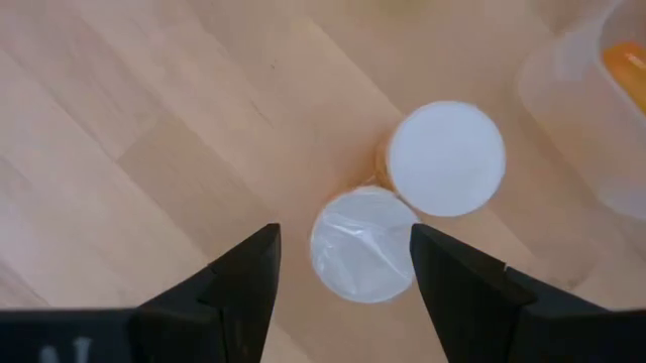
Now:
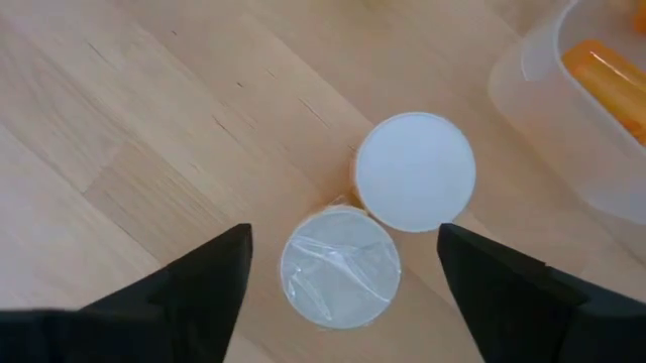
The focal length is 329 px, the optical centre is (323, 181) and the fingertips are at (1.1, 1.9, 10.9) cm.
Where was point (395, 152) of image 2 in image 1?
[428, 140]
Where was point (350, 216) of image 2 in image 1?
[380, 197]
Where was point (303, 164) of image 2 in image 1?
[332, 147]
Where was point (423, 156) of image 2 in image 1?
[455, 145]
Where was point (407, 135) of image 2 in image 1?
[441, 124]
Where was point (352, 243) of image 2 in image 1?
[381, 223]
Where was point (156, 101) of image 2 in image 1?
[192, 77]
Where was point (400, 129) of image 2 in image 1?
[435, 118]
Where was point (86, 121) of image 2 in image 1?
[123, 92]
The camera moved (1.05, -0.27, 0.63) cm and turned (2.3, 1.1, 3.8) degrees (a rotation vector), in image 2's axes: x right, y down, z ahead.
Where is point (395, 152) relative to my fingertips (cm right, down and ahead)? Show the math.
Match in image 1: (428, 140)
Lens distortion: small
With the camera's turn undone = (428, 140) rotated by (-2.3, -1.1, -3.8) degrees = (418, 147)
Parallax in x = 418 - 395 = 23 px
Pixels from centre = 418 - 323 = 95 px
Depth = (focal length × move right - pixels from centre × move ahead) / parallax = (329 × 1.05 - 95 × 0.63) / 23 = (345.45 - 59.85) / 23 = 285.6 / 23 = 12.4 cm
Right of the camera = (x - centre x) × depth / focal length = (395 - 323) × 12.4 / 329 = 2.7 cm
Down from the camera = (y - centre y) × depth / focal length = (152 - 181) × 12.4 / 329 = -1.1 cm
Offset = (right, down, depth) - fingertips = (2.7, -1.1, 12.4) - (1.1, 1.9, 10.9) = (1.6, -3.0, 1.5) cm
Between the fingers? no
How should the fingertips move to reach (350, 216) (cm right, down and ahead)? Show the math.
Match in image 1: (380, 197)
Lens distortion: small
With the camera's turn undone = (380, 197) rotated by (-2.3, -1.1, -3.8) degrees = (375, 207)
Parallax in x = 375 - 350 = 25 px
Pixels from centre = 375 - 323 = 52 px
Depth = (focal length × move right - pixels from centre × move ahead) / parallax = (329 × 1.05 - 52 × 0.63) / 25 = (345.45 - 32.76) / 25 = 312.69 / 25 = 12.5 cm
Right of the camera = (x - centre x) × depth / focal length = (350 - 323) × 12.5 / 329 = 1.0 cm
Down from the camera = (y - centre y) × depth / focal length = (216 - 181) × 12.5 / 329 = 1.3 cm
Offset = (right, down, depth) - fingertips = (1.0, 1.3, 12.5) - (1.1, 1.9, 10.9) = (-0.1, -0.6, 1.6) cm
Between the fingers? no
